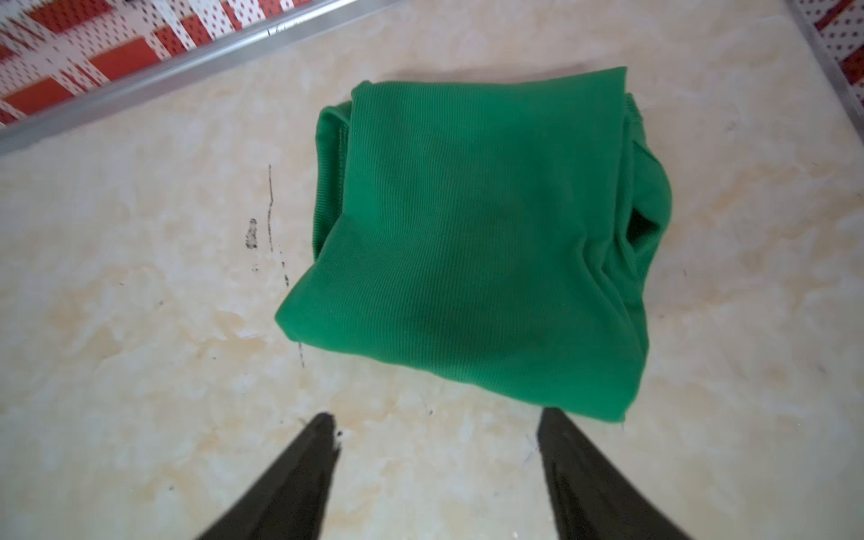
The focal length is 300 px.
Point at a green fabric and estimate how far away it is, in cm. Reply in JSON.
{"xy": [493, 207], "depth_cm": 15.3}
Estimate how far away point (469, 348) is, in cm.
13.9
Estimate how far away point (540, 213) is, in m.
0.15
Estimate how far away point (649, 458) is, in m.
0.16
